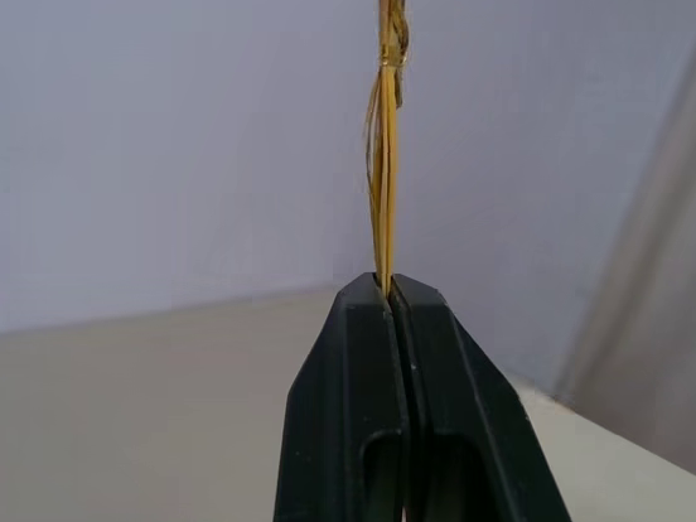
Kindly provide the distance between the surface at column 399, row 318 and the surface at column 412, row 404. 1.6 cm
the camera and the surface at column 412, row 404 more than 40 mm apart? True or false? true
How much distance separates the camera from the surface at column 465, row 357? 7.0 cm
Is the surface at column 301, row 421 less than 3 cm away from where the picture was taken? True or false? false
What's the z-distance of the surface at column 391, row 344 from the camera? 7.1 cm
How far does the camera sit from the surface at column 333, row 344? 7.3 cm
